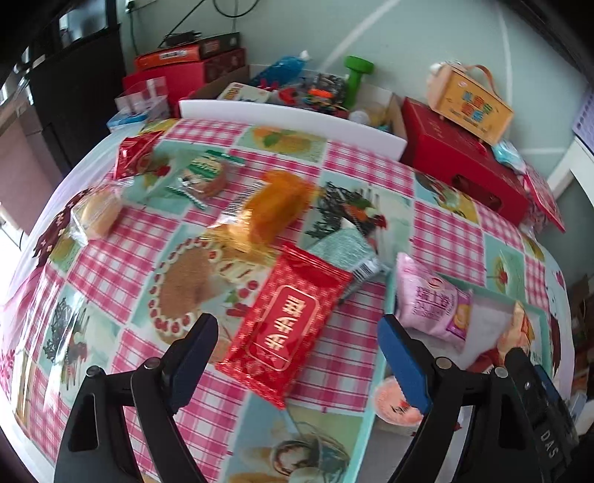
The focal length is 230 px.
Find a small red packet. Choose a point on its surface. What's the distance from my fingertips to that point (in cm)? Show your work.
Where the fingertips would meet: at (295, 314), depth ≈ 13.1 cm
Small red packet: at (277, 334), depth ≈ 15.8 cm
Ahead = object depth - fingertip depth = 15.8 - 13.1 = 2.7 cm
Right of the fingertips ≈ -1.3 cm
Down from the fingertips ≈ 2.3 cm
Total distance = √(ahead² + right² + down²) = √(2.7² + (-1.3)² + 2.3²) = 3.8 cm
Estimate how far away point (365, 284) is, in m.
0.21
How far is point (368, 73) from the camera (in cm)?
39.9
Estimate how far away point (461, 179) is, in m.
0.34
